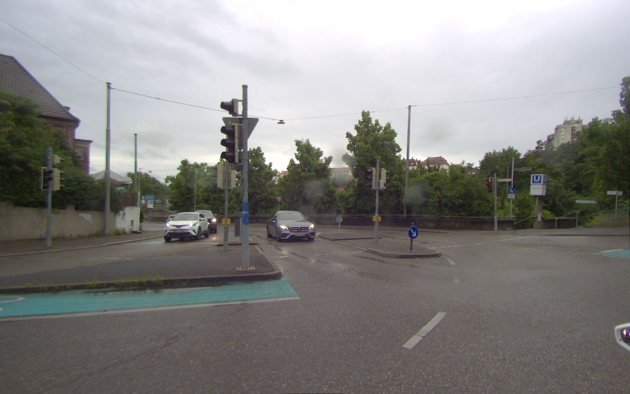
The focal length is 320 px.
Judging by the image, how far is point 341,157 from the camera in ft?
96.9

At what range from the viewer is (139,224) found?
1084 inches

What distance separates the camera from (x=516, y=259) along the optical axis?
28.3 ft

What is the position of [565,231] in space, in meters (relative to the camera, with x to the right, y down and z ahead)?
(12.44, 1.54, 16.18)

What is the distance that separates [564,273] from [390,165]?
2143 cm

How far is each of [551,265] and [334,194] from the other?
2841cm

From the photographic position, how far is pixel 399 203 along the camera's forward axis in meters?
27.1

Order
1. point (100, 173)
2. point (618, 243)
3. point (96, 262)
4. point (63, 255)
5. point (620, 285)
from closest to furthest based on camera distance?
point (620, 285)
point (96, 262)
point (63, 255)
point (618, 243)
point (100, 173)

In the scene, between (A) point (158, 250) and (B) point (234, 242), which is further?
(B) point (234, 242)

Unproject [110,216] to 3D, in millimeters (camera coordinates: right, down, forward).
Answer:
(-13247, 1035, 20651)

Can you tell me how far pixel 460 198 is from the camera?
74.7ft

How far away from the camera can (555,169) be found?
64626 mm

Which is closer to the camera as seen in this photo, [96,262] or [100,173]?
[96,262]

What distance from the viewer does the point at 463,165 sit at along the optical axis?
24.3m

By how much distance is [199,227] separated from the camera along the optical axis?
59.7 ft

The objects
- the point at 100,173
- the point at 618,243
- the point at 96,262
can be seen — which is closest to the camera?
the point at 96,262

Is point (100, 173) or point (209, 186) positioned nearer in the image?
point (100, 173)

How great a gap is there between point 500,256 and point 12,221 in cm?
1966

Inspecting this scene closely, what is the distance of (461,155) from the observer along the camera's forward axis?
2454 centimetres

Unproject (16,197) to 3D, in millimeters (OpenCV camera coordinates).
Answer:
(-13574, -75, 14594)

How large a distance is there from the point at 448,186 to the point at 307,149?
18834mm

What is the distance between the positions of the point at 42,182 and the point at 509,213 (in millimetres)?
29517

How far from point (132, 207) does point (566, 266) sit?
85.3 feet
